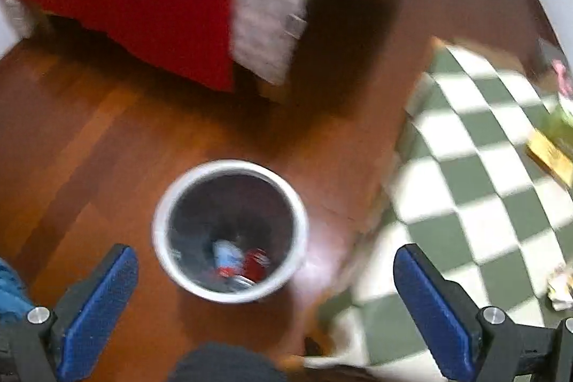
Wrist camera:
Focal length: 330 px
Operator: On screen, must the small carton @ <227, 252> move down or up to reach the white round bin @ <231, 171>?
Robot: Up
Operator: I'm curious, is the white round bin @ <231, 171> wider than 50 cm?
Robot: No
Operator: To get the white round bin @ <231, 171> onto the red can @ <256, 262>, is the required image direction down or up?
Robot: Down
